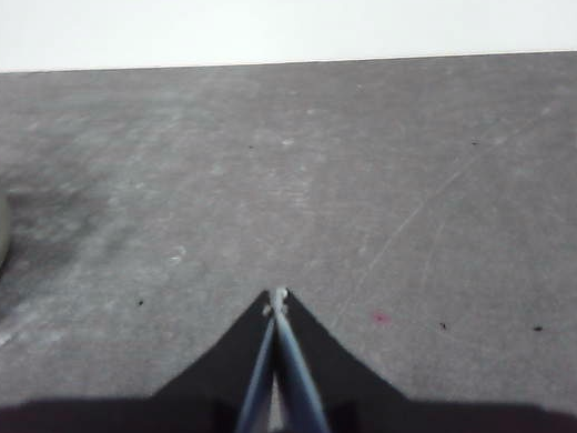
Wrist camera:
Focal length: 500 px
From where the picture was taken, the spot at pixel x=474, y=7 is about 683 mm away.
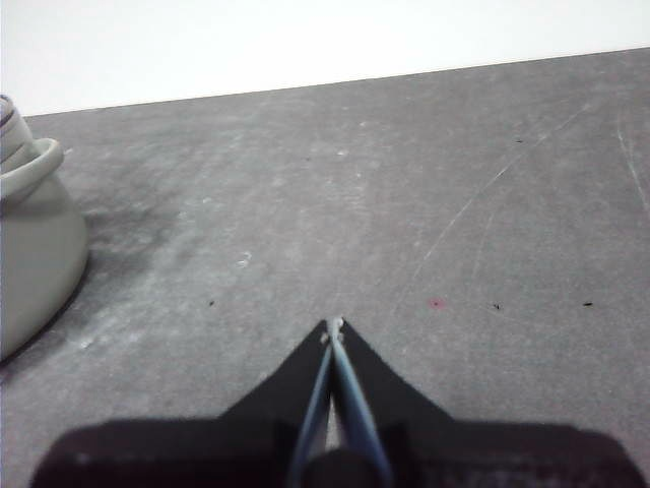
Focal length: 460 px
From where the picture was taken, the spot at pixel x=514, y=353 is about 257 mm away.
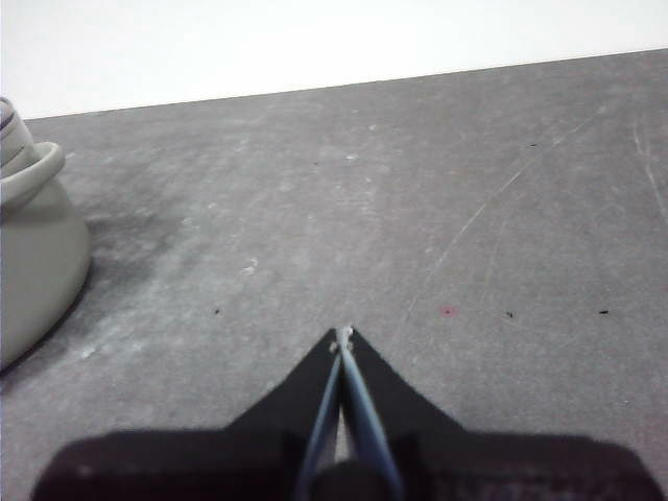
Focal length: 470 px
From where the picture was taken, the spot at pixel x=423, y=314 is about 299 mm away.
